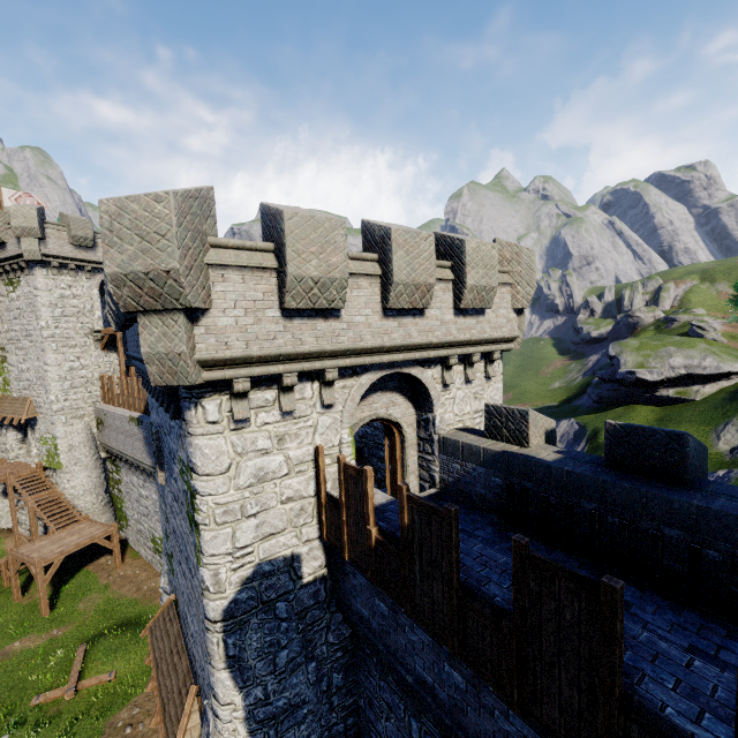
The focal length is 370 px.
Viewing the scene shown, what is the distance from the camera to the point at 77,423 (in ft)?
84.6

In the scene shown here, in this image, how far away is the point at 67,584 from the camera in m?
22.4

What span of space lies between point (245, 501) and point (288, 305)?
414cm

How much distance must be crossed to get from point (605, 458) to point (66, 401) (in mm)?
31169

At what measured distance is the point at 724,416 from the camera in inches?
1293

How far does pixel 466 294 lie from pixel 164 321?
7.23 meters

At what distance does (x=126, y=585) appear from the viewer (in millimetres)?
22156

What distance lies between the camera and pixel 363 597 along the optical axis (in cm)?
779

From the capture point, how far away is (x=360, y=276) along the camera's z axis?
8.45 m

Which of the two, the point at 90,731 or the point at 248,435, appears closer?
the point at 248,435

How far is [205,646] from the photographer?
7.96 metres

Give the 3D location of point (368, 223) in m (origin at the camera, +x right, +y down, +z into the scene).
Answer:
(-0.01, -3.54, 8.95)

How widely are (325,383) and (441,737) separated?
7.14m

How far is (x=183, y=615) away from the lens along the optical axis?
11164 mm

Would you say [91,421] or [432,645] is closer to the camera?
[432,645]

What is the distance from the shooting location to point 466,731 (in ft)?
18.5

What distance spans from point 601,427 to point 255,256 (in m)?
45.1

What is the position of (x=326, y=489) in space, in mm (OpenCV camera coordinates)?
(-1002, 2868, 8781)

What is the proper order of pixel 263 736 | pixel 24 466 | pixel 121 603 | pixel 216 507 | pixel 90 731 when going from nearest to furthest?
pixel 216 507
pixel 263 736
pixel 90 731
pixel 121 603
pixel 24 466

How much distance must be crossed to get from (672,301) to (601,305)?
1266 cm

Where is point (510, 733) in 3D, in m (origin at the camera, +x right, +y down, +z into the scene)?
(1.89, 4.89, 4.95)

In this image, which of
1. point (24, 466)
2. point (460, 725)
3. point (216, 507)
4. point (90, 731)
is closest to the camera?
point (460, 725)

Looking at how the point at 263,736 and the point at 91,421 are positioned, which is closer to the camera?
the point at 263,736
